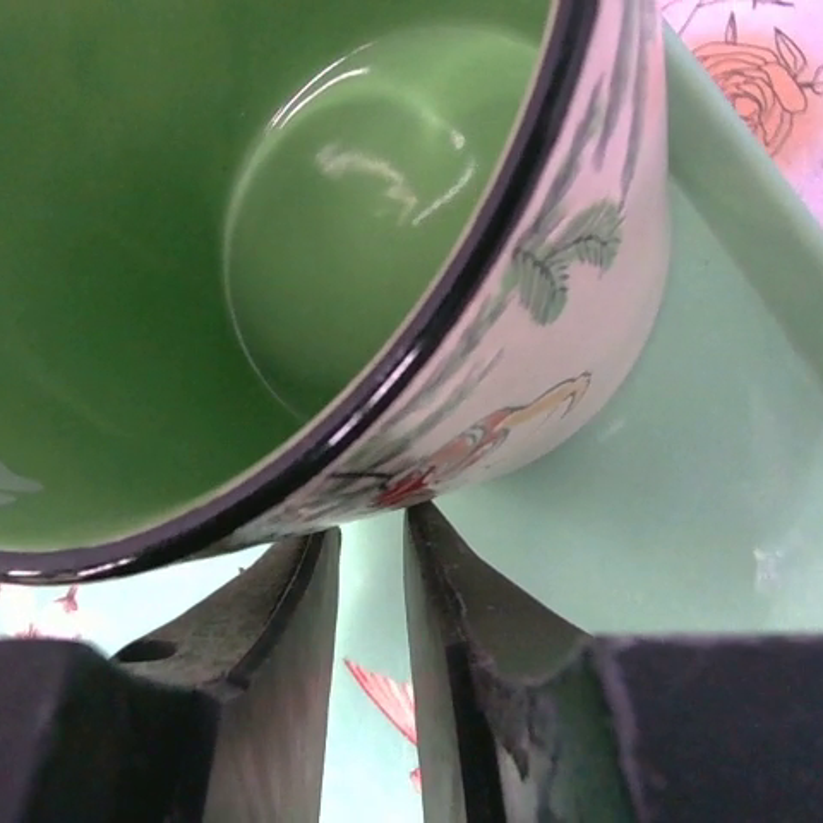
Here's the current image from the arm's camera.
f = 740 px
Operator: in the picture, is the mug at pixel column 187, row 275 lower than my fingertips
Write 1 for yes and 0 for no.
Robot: 0
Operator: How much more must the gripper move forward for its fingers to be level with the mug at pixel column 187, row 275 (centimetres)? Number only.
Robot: 3.9
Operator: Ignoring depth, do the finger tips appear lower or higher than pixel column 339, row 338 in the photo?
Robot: lower
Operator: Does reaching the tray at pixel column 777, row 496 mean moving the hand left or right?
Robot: right
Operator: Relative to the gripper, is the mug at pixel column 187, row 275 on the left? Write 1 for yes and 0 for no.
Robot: 1
